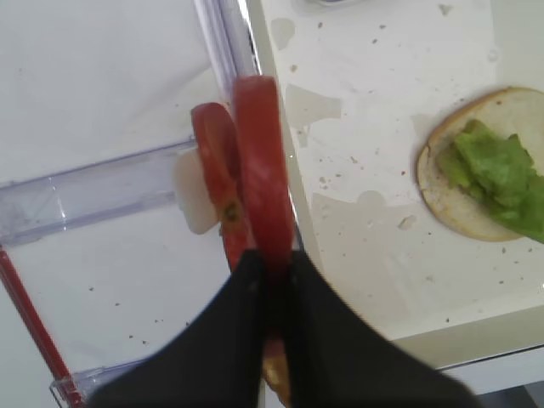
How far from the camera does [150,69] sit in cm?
22.5

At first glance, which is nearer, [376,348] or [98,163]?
[376,348]

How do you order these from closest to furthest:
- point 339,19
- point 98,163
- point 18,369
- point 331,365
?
point 331,365 → point 339,19 → point 98,163 → point 18,369

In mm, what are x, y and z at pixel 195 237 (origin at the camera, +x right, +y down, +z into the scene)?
(-49, 34, 259)

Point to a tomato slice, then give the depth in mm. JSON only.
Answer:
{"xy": [261, 178], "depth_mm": 105}

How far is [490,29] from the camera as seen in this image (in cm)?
22.1

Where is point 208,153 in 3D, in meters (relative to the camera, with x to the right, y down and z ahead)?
(-0.028, -0.013, 0.179)

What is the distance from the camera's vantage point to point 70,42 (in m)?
0.220

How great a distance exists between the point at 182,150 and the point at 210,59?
0.053m

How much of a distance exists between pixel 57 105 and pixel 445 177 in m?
0.219

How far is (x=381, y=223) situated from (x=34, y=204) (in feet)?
0.684

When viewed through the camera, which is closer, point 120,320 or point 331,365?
point 331,365

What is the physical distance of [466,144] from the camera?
209mm

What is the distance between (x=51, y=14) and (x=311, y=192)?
6.62 inches

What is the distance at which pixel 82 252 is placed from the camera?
26.0 centimetres

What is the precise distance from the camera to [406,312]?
280 mm

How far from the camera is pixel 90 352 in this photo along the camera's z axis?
28.4 cm

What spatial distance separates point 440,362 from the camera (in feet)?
0.881
